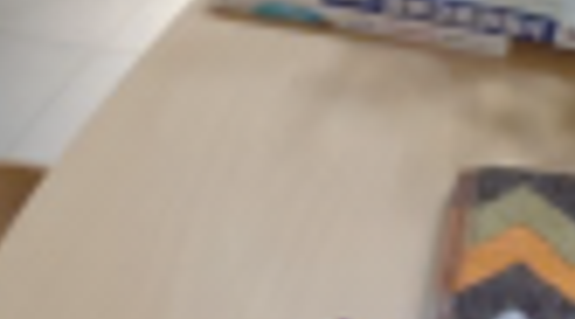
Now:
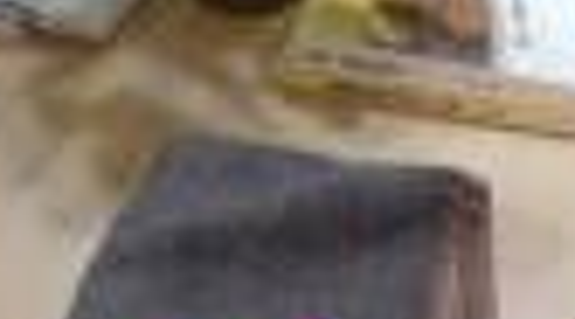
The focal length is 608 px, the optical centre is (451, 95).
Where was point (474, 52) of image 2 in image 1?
out of view
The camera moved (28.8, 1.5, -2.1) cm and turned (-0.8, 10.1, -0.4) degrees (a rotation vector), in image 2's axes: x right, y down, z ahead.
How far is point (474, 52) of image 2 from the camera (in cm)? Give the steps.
Match in image 1: out of view, so can't triangulate
Depth ≈ 38.3 cm
